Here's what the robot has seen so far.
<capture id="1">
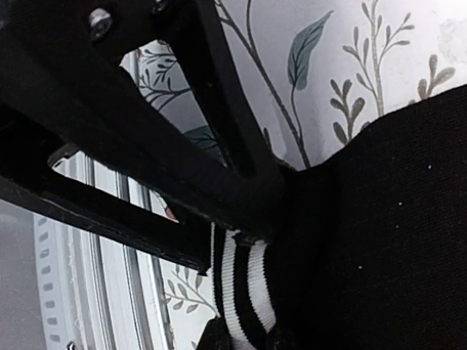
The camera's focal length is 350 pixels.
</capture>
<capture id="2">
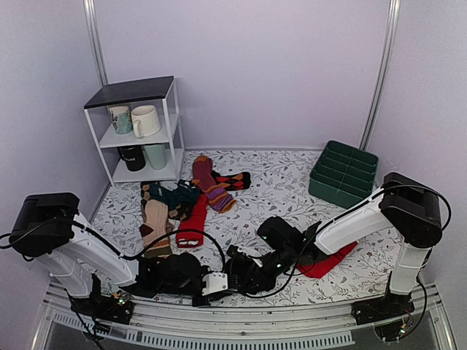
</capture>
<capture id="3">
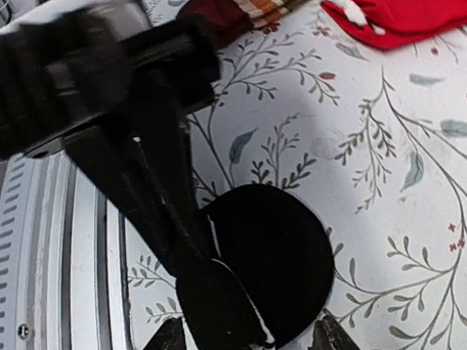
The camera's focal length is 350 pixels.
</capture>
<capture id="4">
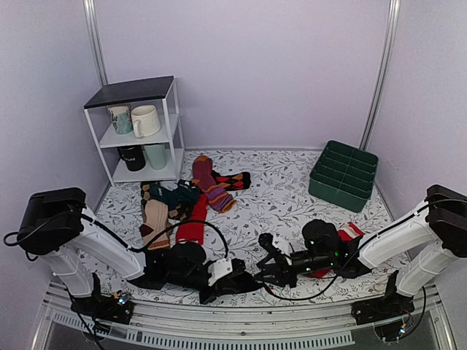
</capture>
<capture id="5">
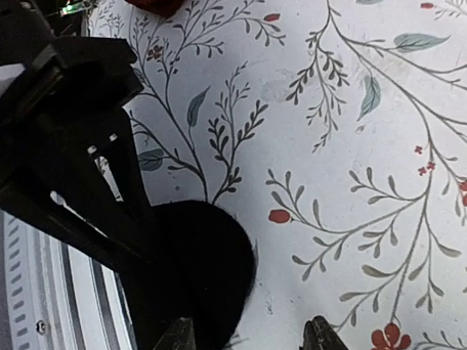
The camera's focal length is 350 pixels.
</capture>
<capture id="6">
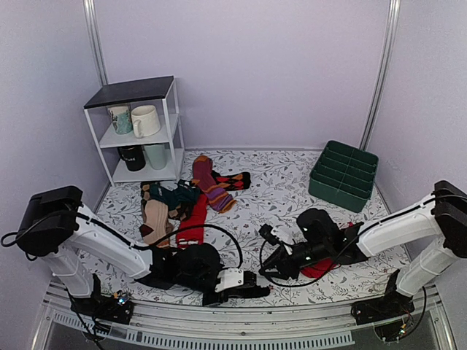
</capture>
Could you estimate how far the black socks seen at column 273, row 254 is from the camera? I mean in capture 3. 16.2 centimeters
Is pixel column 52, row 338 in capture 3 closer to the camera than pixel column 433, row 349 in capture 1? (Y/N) N
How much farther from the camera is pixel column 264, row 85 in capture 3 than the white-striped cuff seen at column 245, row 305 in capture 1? 15.0 centimeters
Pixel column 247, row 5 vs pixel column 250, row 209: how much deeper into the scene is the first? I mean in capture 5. 5.6 centimeters
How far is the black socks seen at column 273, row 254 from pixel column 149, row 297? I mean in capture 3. 7.3 centimeters
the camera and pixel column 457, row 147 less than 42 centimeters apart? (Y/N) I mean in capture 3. Y
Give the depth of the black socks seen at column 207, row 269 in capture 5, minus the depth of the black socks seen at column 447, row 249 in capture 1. 8.4 centimeters
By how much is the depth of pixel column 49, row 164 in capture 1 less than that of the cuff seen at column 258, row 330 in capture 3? 4.3 centimeters
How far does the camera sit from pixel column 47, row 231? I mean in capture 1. 20.2 centimeters
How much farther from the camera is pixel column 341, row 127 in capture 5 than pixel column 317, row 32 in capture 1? 6.0 centimeters
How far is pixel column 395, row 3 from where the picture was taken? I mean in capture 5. 17.5 centimeters
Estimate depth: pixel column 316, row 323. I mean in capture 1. 9.3 centimeters
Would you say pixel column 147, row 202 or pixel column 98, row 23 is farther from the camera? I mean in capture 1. pixel column 147, row 202
